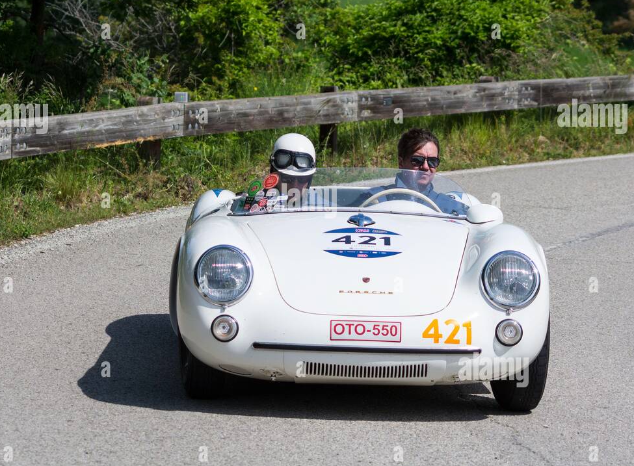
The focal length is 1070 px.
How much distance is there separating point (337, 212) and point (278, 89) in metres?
8.87

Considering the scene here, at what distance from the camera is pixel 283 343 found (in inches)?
188

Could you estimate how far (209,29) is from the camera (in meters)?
16.6

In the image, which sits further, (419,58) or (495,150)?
(419,58)

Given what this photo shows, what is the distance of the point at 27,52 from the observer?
1400cm

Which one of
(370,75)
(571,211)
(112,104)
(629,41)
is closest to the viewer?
(571,211)

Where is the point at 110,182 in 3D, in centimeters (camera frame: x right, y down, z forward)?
(-203, -49, 1042)

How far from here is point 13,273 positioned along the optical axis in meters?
7.71

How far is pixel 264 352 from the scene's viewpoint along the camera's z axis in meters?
4.79

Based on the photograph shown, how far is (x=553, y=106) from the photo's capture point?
14992 mm

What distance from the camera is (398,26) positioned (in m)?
17.0

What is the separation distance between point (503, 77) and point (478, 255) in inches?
464

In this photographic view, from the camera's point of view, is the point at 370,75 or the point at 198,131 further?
the point at 370,75

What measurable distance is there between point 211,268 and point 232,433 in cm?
80

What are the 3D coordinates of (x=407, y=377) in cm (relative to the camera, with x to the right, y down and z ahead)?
(41, 65, 480)

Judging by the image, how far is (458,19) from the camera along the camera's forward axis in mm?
16810

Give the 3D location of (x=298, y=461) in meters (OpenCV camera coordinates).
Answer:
(-0.08, 0.93, 4.36)

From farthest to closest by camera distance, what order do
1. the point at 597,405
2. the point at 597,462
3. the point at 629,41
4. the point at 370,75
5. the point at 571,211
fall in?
the point at 629,41
the point at 370,75
the point at 571,211
the point at 597,405
the point at 597,462

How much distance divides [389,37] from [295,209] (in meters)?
11.7

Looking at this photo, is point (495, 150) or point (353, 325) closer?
point (353, 325)

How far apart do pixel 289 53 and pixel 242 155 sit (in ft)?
20.5

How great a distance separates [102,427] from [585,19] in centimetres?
2549

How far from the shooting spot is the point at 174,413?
496cm
